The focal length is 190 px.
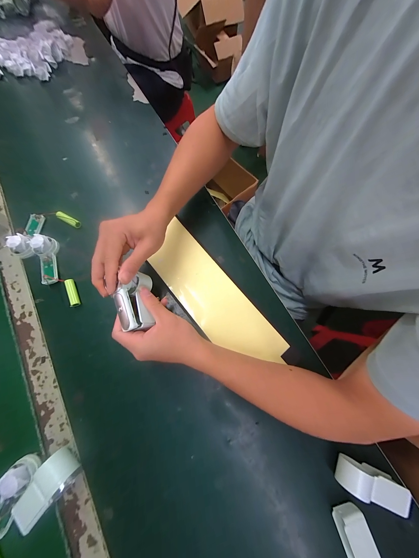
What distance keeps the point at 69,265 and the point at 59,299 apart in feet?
0.23

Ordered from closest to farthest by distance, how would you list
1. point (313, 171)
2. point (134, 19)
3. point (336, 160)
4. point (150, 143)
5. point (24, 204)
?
point (336, 160) < point (313, 171) < point (24, 204) < point (150, 143) < point (134, 19)

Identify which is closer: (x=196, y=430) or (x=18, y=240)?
(x=196, y=430)

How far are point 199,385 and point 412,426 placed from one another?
0.27 meters

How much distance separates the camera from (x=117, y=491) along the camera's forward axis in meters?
0.26

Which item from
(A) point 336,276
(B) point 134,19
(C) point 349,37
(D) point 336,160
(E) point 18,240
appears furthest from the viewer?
(B) point 134,19

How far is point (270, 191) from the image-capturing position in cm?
31.1

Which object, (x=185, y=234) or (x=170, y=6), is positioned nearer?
(x=185, y=234)

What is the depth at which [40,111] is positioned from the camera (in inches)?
18.23

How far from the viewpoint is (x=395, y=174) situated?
166 mm

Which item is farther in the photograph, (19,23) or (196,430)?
(19,23)

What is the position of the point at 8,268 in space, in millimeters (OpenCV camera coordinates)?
(-386, -20, 356)

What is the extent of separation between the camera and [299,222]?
29.1 cm

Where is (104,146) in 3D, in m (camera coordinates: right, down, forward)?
(-0.251, -0.317, 0.443)

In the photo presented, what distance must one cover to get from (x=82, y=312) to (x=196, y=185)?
31.0cm

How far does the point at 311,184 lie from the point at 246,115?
14.1cm

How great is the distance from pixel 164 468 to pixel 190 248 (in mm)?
356

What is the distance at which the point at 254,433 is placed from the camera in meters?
0.29

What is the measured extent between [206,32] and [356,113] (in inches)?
74.97

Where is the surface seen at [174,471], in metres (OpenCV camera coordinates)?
(-0.051, 0.281, 0.270)

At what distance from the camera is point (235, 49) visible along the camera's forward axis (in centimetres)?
131.4

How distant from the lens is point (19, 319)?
0.33 meters

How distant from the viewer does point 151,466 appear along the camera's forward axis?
27.2 centimetres
